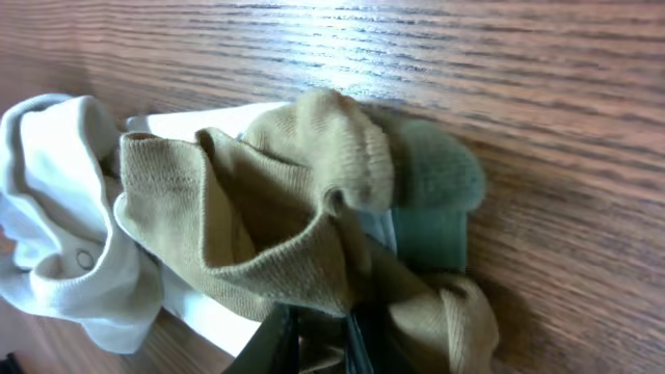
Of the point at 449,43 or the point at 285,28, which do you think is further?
the point at 285,28

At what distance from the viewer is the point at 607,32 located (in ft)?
0.21

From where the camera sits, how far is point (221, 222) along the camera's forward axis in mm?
86

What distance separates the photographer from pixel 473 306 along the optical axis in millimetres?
73

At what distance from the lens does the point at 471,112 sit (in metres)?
0.08

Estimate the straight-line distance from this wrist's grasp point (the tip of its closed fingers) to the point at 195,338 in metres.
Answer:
0.10

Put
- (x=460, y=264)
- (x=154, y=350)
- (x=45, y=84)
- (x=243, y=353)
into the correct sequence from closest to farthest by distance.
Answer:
(x=243, y=353) → (x=460, y=264) → (x=154, y=350) → (x=45, y=84)

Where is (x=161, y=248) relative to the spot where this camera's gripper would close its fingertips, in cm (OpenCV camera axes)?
(-4.8, -1.7, 0.1)

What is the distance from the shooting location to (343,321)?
0.08 metres

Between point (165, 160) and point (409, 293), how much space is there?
0.228 ft

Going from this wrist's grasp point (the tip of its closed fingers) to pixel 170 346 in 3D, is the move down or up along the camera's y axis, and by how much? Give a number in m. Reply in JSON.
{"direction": "down", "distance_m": 0.049}

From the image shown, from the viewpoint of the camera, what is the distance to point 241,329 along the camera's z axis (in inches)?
5.21

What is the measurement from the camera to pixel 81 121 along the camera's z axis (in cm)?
12.7

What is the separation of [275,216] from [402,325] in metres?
0.04

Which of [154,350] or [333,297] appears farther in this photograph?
[154,350]

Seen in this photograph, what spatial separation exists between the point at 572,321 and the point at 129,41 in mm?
193

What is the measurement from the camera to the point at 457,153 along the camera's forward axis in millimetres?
73

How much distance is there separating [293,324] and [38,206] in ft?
0.43

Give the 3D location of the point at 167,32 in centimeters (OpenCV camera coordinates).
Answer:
(-6.7, -6.3, 13.8)

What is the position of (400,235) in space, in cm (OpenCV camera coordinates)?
(1.8, 1.3, 8.5)

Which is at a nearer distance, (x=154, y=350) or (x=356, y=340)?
(x=356, y=340)

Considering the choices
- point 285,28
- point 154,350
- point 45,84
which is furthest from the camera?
point 45,84

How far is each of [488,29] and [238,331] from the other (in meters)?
0.13

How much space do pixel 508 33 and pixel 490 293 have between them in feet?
0.20

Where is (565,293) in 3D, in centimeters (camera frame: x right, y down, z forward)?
(5.1, 2.3, 7.2)

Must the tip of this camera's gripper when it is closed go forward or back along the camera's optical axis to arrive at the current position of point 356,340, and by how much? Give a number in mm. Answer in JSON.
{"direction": "back", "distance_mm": 25}

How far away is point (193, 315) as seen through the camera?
0.15m
